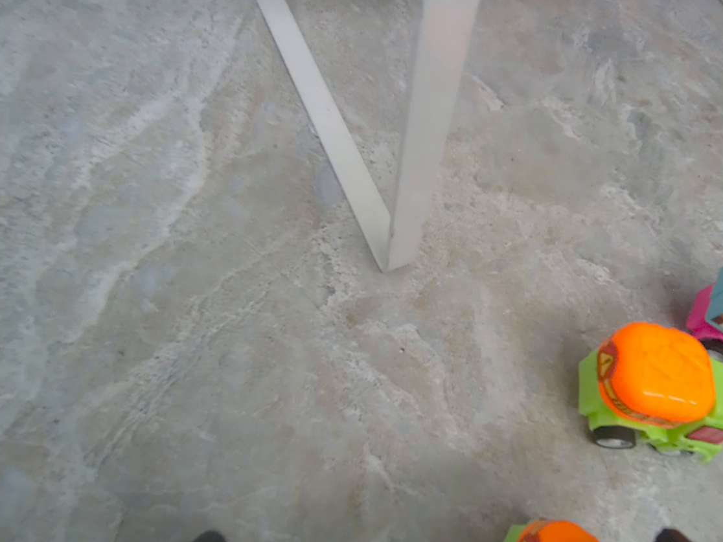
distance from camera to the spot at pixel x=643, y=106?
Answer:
Maybe 20.8 cm.
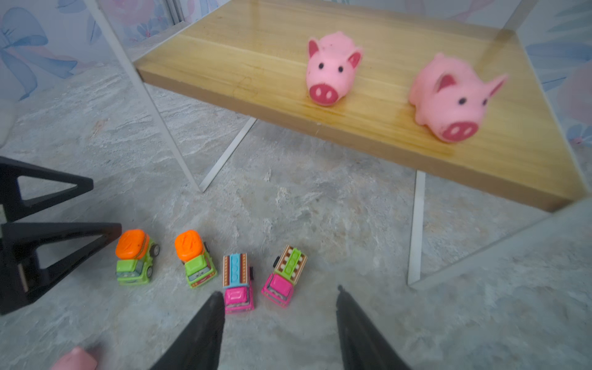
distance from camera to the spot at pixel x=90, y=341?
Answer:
Maybe 20.1 cm.
